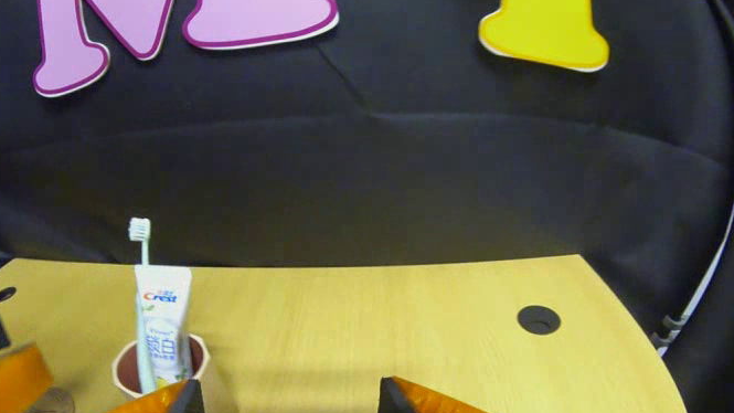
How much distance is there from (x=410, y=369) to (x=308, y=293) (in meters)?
0.180

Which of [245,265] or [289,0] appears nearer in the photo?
[289,0]

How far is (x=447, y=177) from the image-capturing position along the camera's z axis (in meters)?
0.408

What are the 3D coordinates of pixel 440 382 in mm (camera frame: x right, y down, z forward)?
(78, 181, 289)

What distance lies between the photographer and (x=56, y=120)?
306mm

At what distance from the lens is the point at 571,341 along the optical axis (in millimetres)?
318

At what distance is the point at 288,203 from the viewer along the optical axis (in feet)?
1.374

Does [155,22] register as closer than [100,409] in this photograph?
No

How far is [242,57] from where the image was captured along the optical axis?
12.25 inches

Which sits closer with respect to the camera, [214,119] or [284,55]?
[284,55]

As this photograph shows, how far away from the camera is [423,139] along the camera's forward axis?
0.381 meters

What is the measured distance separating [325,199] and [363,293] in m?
0.140

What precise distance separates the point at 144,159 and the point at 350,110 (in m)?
0.254

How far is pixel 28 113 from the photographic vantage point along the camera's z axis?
0.940ft

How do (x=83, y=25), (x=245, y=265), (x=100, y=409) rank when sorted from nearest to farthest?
1. (x=100, y=409)
2. (x=83, y=25)
3. (x=245, y=265)

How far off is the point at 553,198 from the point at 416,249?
0.203m

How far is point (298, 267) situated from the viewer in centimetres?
48.8

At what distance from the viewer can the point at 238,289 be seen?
438 millimetres

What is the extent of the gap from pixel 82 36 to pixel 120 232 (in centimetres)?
33.4

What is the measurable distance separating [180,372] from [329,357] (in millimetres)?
158

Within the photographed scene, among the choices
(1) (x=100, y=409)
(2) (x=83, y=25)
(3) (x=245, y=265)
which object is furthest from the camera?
(3) (x=245, y=265)

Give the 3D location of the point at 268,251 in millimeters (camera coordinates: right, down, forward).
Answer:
(-133, 69, 466)

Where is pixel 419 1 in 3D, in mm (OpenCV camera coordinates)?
(66, -230, 299)
